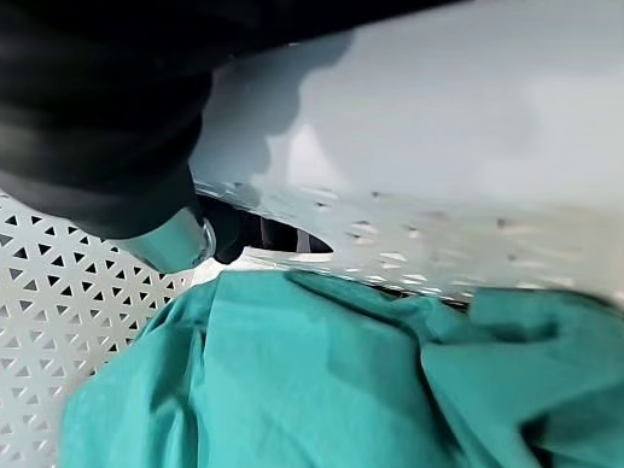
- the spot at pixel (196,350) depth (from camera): 0.16 m.
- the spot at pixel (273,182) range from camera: 0.08 m.
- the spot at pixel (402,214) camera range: 0.07 m.
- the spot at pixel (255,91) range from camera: 0.07 m.
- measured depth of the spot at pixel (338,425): 0.11 m.
